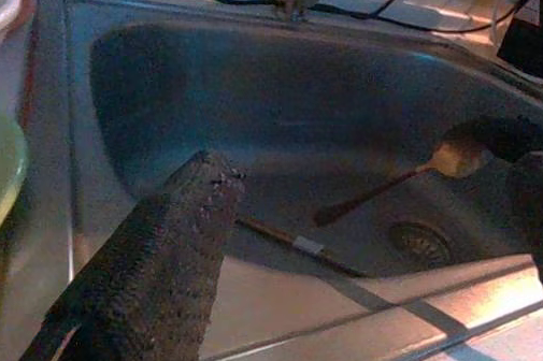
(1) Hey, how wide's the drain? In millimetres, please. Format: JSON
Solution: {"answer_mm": 82}
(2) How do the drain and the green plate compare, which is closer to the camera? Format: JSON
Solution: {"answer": "green plate"}
